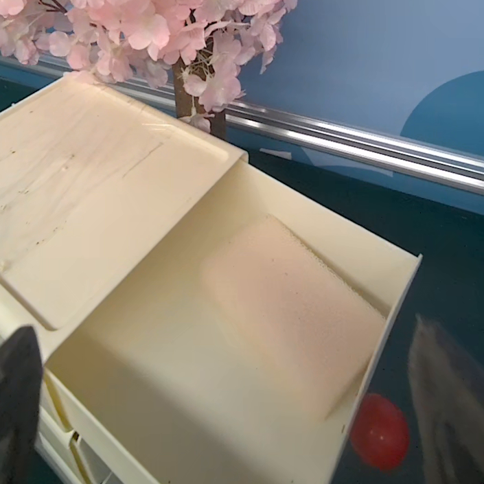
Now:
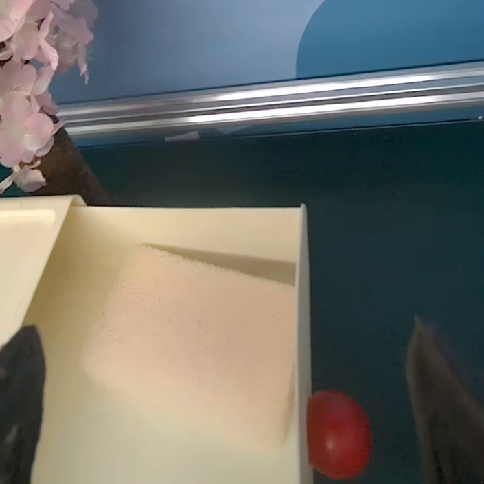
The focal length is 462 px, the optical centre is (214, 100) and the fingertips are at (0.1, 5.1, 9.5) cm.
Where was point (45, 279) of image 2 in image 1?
[206, 196]
